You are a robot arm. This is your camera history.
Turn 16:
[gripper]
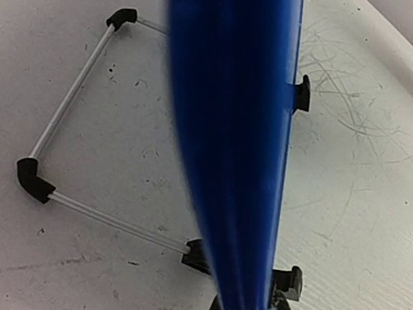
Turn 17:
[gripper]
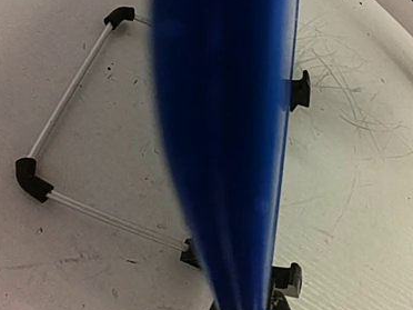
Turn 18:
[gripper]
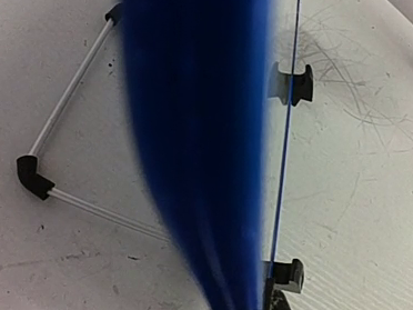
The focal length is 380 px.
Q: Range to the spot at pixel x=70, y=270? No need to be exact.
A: 181 millimetres
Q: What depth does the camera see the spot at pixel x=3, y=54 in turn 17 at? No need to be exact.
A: 215 millimetres
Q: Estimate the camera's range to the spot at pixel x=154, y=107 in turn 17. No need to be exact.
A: 251 millimetres
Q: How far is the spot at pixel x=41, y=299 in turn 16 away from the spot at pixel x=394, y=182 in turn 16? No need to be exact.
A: 327 millimetres
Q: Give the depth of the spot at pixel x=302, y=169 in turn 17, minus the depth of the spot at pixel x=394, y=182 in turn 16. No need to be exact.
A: -59 millimetres
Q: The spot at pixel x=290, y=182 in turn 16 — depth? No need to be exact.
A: 279 millimetres
